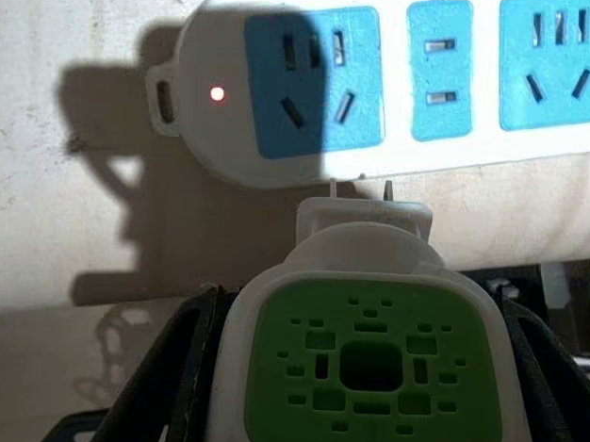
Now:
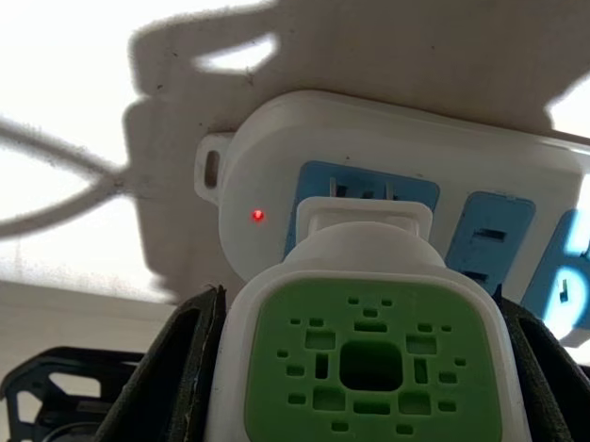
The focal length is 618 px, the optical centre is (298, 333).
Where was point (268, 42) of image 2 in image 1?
out of view
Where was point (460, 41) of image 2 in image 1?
out of view
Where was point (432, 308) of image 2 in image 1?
on the gripper
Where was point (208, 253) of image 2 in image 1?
[177, 193]
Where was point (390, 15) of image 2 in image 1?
out of view
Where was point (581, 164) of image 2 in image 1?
out of view
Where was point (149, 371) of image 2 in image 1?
on the gripper
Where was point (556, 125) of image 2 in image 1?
out of view
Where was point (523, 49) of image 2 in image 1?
out of view
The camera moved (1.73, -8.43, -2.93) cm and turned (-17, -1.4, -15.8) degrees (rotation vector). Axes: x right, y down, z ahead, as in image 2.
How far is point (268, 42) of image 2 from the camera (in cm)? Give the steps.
Same point in image 1: out of view, so can't triangulate
Depth ≈ 16.3 cm
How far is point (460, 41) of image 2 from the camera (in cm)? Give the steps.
Same point in image 1: out of view, so can't triangulate
Depth ≈ 16.2 cm
